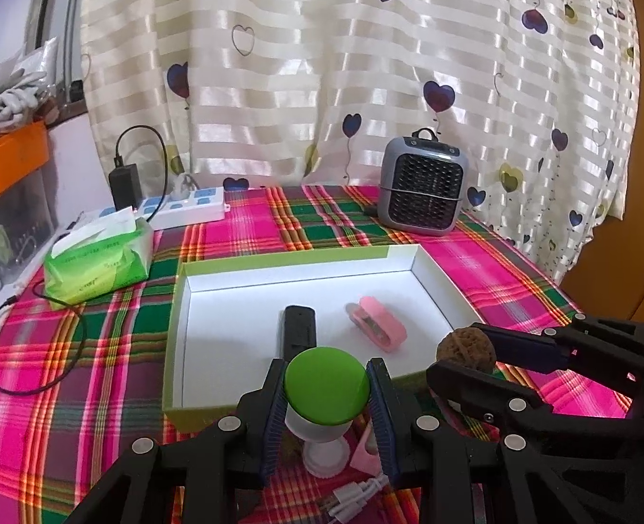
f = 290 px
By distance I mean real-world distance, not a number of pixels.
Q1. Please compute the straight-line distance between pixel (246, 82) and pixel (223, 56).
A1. My estimate is 6.1cm.

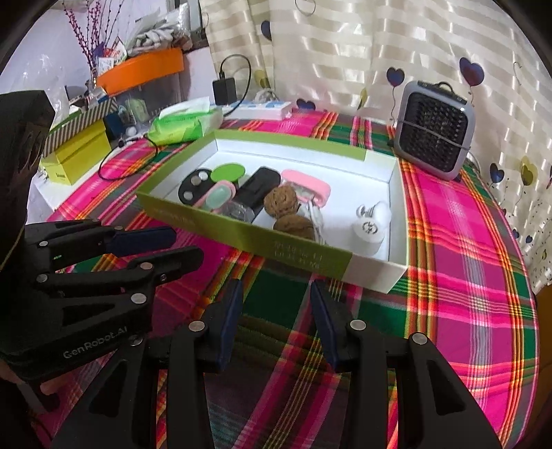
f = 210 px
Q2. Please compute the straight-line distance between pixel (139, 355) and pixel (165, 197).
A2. My estimate is 20.1cm.

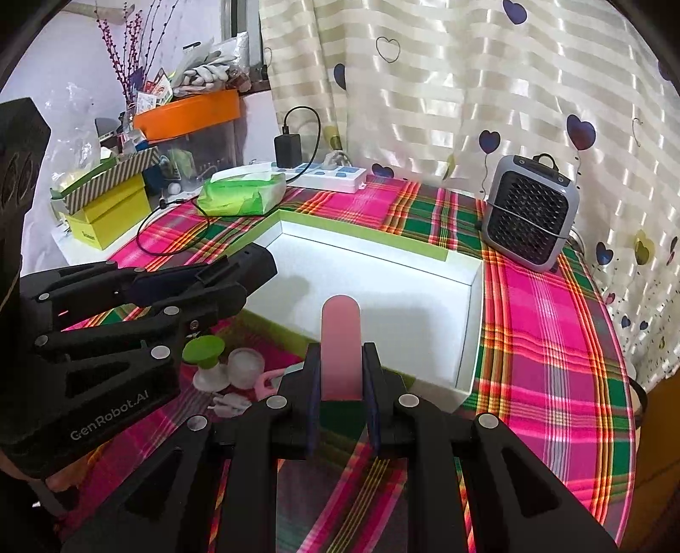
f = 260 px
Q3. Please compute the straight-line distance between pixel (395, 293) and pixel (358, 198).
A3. My estimate is 22.7cm.

